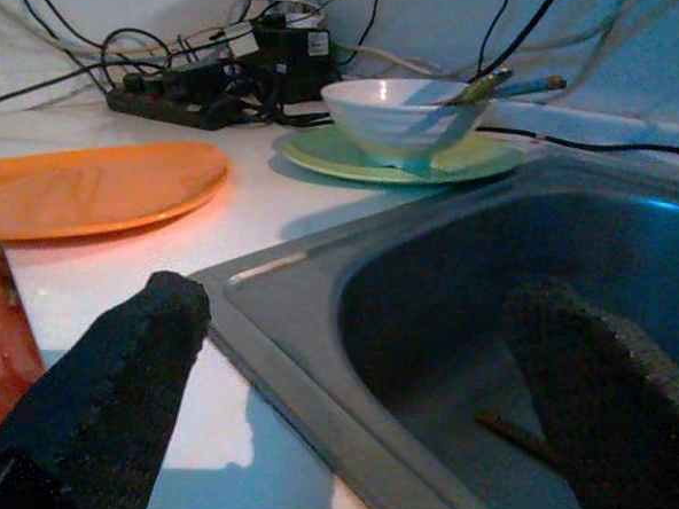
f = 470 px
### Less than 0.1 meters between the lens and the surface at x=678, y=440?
yes

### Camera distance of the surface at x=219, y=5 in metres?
about 0.839 meters

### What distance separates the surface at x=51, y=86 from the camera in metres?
about 0.727 meters

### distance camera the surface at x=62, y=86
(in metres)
about 0.737 meters

